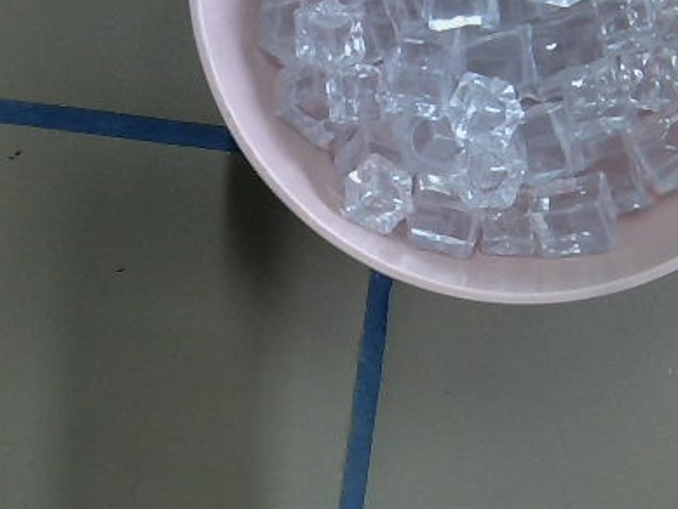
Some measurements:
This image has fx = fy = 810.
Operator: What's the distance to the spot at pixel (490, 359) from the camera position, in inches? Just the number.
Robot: 13.5
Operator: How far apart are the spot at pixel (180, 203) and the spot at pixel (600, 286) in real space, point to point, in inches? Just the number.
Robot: 7.2
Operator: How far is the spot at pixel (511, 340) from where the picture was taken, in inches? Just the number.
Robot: 13.5
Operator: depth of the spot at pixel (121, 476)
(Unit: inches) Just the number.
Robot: 13.8
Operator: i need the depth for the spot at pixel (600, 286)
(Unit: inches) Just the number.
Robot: 9.8
